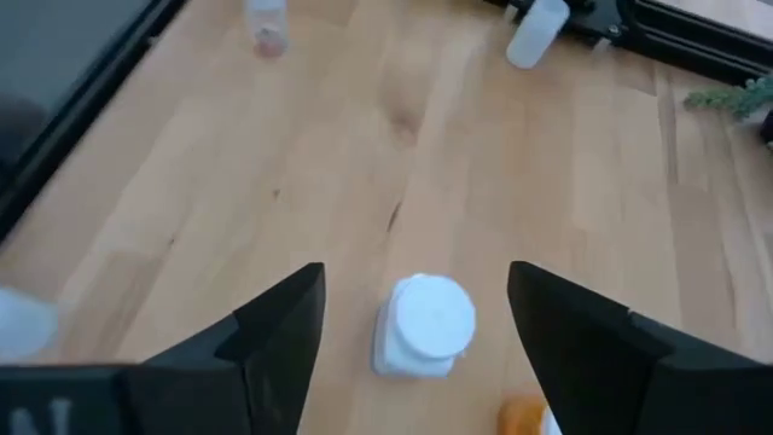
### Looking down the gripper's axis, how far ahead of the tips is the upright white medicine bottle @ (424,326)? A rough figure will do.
6 cm

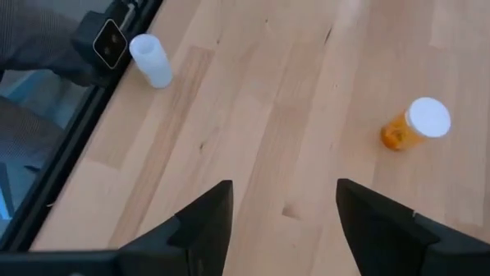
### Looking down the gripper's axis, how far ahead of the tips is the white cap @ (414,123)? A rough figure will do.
17 cm

